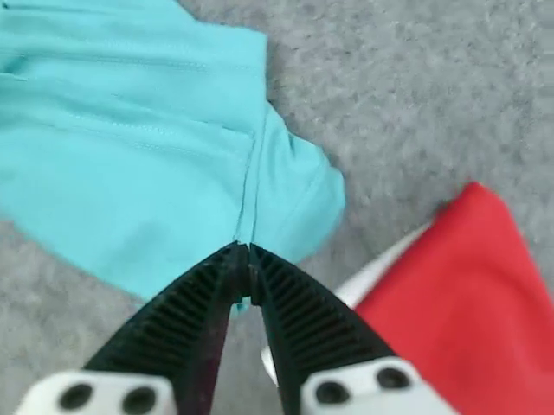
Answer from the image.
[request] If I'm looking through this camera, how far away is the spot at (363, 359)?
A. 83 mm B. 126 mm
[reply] A
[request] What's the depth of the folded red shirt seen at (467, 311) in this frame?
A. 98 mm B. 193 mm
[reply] B
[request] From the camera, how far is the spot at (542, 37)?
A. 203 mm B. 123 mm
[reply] A
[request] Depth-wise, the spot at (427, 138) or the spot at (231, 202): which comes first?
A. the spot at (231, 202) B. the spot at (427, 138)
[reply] A
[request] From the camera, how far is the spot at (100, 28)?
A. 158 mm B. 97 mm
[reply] A
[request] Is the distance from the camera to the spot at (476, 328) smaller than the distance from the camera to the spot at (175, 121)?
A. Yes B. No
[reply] B
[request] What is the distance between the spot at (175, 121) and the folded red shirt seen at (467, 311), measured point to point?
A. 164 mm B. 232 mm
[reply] A
